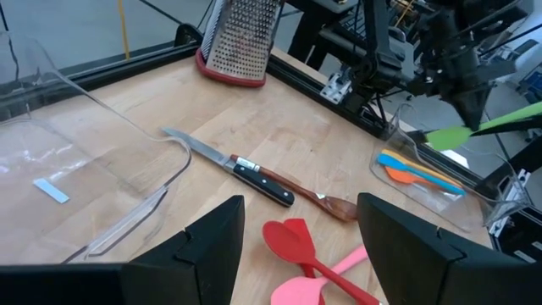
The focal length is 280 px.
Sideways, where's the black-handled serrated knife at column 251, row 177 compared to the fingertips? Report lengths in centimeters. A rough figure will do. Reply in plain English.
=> Measured left/right from the fingertips, the black-handled serrated knife sits 4 centimetres to the left.
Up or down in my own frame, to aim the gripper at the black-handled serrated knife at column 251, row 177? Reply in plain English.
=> For pointing at the black-handled serrated knife at column 251, row 177, the required vertical shift in the tool frame is down.
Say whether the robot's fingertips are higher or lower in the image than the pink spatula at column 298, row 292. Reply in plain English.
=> In the image, the robot's fingertips appear higher than the pink spatula at column 298, row 292.
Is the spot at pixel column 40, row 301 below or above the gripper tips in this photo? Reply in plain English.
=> In the photo, the spot at pixel column 40, row 301 is below the gripper tips.
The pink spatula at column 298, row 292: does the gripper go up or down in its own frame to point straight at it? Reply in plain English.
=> In the gripper frame, pointing straight at the pink spatula at column 298, row 292 requires the gripper to move down.
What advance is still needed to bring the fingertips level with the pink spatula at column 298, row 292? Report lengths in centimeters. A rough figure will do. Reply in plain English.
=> The pink spatula at column 298, row 292 lies ahead of the gripper tips, along the gripper axis, by 13 centimetres.
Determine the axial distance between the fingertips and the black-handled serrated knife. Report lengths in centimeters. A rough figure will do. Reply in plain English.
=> Only counting the approach direction, the black-handled serrated knife is forward of the fingertip plane by 26 centimetres.
